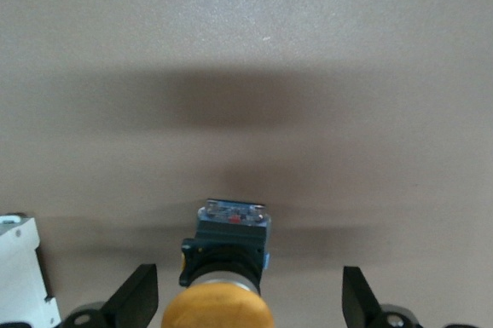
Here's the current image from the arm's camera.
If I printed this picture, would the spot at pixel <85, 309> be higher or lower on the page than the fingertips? Lower
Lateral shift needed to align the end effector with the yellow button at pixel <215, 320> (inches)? Left: 0.4 inches
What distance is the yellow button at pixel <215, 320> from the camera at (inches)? 4.3 inches
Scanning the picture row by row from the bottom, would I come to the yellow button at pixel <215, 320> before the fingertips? Yes
